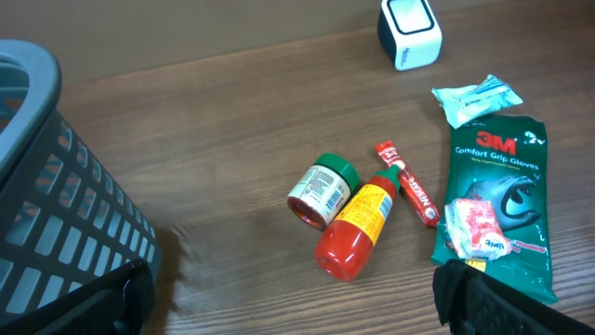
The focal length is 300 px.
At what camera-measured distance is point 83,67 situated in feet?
1.96

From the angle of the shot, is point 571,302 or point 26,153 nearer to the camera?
point 26,153

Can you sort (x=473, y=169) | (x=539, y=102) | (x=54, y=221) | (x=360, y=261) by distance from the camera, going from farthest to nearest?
(x=539, y=102) > (x=473, y=169) > (x=360, y=261) > (x=54, y=221)

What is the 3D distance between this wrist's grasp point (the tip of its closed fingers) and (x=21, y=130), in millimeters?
176

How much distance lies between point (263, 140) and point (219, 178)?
97mm

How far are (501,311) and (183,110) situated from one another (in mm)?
570

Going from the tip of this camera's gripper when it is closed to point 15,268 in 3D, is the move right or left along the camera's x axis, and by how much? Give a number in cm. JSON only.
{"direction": "left", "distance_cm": 17.0}

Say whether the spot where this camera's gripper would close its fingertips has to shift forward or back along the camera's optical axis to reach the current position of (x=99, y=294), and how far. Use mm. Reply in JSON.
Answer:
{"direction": "back", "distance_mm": 24}

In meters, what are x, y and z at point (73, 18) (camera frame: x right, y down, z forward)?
(-0.391, -0.262, 0.519)

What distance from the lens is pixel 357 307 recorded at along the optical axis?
0.36 meters

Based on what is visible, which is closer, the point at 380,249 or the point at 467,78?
the point at 380,249

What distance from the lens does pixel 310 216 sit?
0.39 meters

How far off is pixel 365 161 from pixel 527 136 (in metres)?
0.25

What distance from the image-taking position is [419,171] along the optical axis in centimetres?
45.4

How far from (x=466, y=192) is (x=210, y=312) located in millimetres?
373

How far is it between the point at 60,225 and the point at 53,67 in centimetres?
11.1

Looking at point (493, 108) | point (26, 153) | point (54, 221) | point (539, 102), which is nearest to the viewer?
point (26, 153)

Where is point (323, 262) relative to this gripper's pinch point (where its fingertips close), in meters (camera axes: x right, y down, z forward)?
(0.030, 0.075, 0.253)

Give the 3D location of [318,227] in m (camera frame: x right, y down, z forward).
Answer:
(0.027, 0.079, 0.405)

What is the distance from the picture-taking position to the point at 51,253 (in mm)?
210

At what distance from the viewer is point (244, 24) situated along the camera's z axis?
1.956 ft

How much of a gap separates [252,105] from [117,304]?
49.8 cm

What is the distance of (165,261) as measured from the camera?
0.41 m

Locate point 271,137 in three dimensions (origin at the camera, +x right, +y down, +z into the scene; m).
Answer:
(-0.044, -0.052, 0.508)

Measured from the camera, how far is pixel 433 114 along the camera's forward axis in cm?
51.1

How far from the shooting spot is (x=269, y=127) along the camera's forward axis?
521 mm

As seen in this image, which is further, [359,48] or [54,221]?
[359,48]
